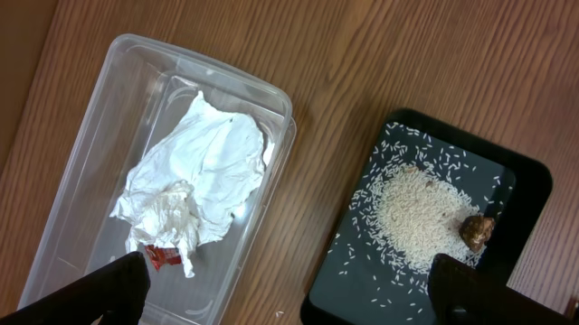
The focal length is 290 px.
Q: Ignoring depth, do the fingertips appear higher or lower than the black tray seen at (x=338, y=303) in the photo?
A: In the photo, the fingertips appear higher than the black tray seen at (x=338, y=303).
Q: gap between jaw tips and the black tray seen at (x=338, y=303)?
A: Distance from the fingertips to the black tray: 31.1 cm.
